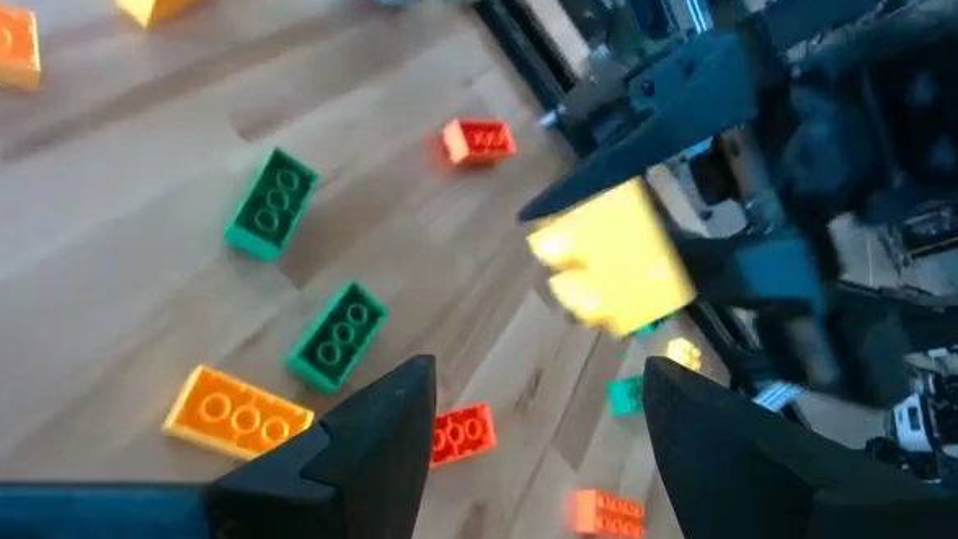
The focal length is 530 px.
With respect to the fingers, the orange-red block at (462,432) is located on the left.
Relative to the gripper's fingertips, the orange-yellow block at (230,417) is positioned 15.0 cm left, 9.8 cm down and 13.5 cm forward.
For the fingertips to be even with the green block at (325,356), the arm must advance 19.1 cm.
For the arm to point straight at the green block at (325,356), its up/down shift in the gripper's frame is 9.2 cm down.
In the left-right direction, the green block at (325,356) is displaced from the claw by 11.8 cm left.
